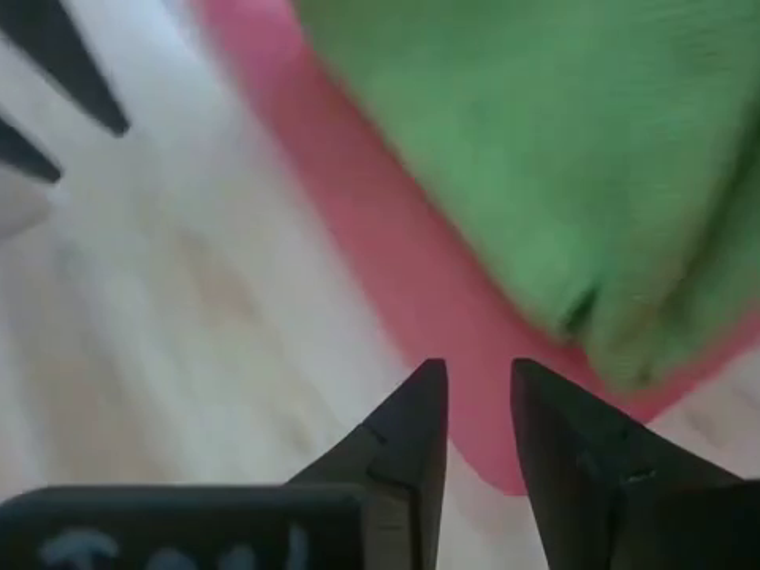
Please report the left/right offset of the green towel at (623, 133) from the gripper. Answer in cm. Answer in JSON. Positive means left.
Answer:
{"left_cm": -4}
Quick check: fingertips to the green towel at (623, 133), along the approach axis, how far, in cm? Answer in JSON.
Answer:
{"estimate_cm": 5}
